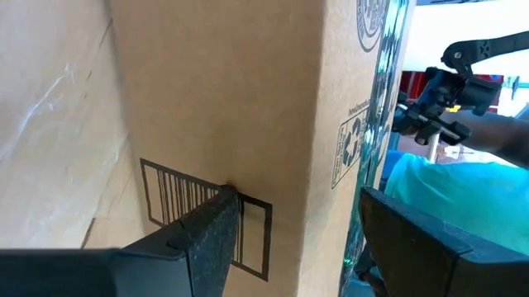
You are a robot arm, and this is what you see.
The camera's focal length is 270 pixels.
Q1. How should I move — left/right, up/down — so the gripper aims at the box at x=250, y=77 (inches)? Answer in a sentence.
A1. For a straight-on approach to the box at x=250, y=77, shift the end effector 0.6 in to the left and 1.9 in up.

